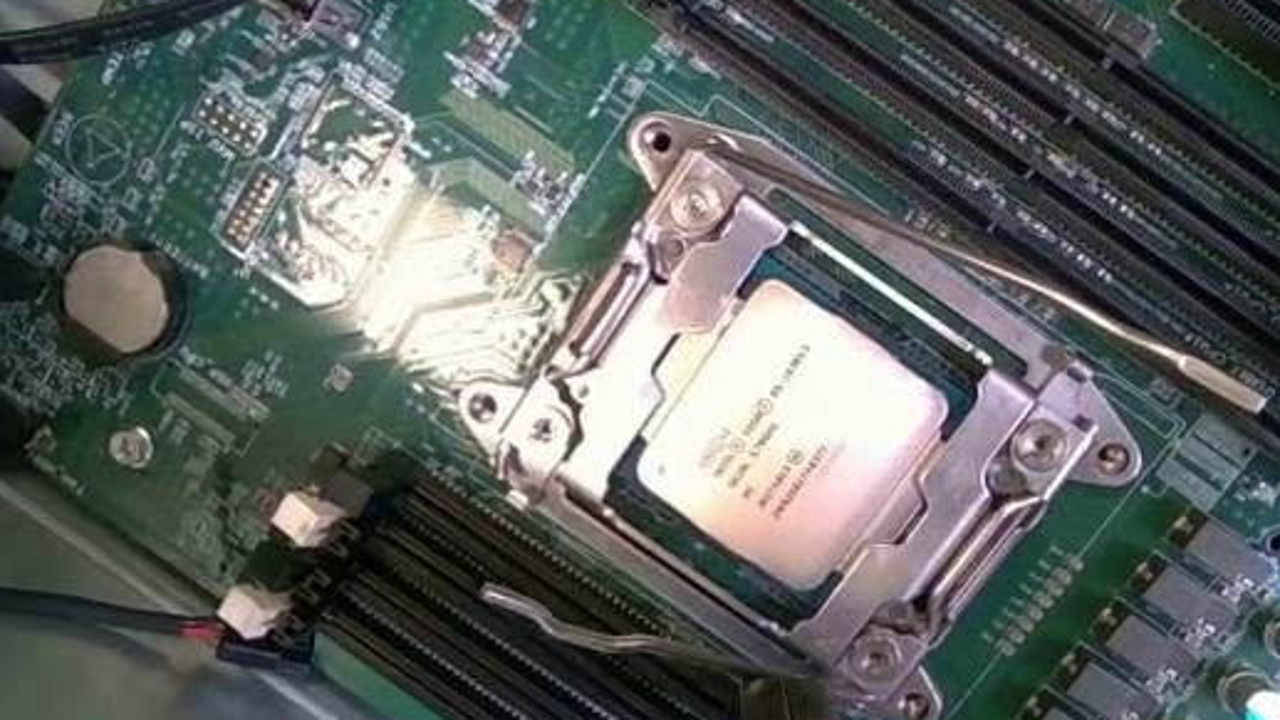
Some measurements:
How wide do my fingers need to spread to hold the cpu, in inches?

approx. 1.5 inches

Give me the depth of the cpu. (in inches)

approx. 6.3 inches

